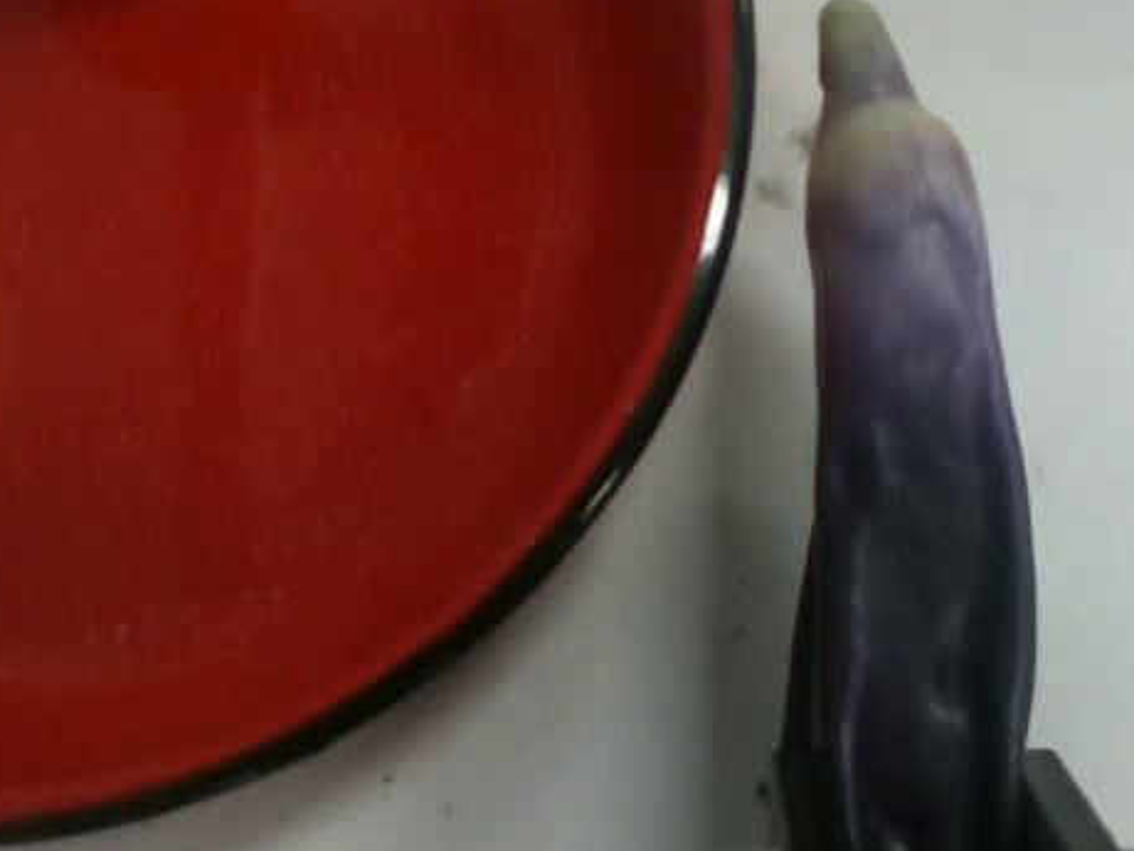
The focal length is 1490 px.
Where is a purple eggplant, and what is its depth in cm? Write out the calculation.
Pixel: (923, 558)
Opposite edges: (818, 528), (1030, 527)
Apparent span = √((1030 − 818)² + (528 − 527)²) = 212 px
True span ≈ 2.5 cm
Distance = focal length × true span / apparent span = 1490 × 2.5 / 212 = 17.6 cm
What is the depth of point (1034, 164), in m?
0.267
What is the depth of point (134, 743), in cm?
23.4
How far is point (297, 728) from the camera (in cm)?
22.3
